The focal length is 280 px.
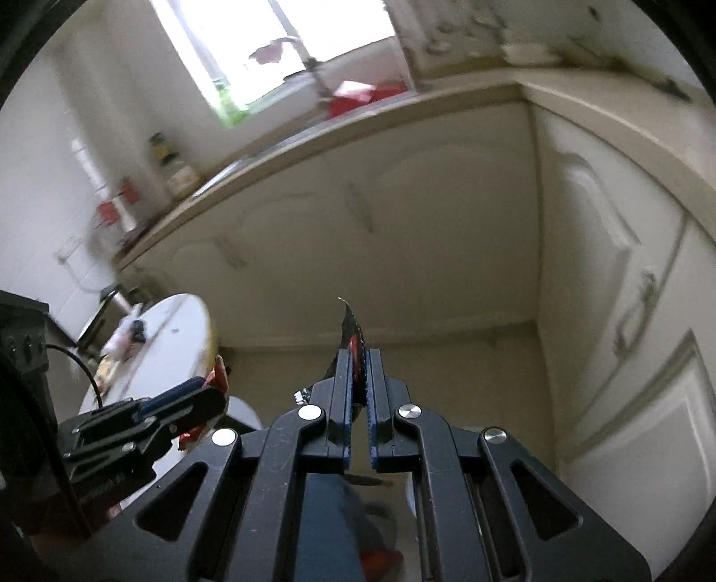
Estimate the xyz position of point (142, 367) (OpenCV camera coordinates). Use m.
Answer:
(-0.331, 0.124, 0.329)

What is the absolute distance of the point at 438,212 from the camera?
54.6 centimetres

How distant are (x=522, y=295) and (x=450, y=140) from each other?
1.533 feet

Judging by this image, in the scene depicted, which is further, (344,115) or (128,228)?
(128,228)

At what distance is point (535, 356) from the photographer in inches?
27.55

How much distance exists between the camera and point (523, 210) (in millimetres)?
486

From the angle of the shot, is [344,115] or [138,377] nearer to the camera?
[138,377]

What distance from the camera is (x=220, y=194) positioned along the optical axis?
24.12 inches

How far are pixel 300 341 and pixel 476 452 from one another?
3.332ft

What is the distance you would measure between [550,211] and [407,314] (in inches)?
19.68

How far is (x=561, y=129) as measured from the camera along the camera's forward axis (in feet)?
0.85

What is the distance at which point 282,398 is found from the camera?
98.5cm

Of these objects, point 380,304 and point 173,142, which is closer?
point 380,304

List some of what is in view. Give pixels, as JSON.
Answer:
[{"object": "black torn wrapper", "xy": [349, 331]}]

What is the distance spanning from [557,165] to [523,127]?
10.3 centimetres

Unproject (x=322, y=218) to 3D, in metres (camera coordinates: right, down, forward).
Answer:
(-0.069, -0.163, 0.616)

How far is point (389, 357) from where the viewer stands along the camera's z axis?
36.96 inches

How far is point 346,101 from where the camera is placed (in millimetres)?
582
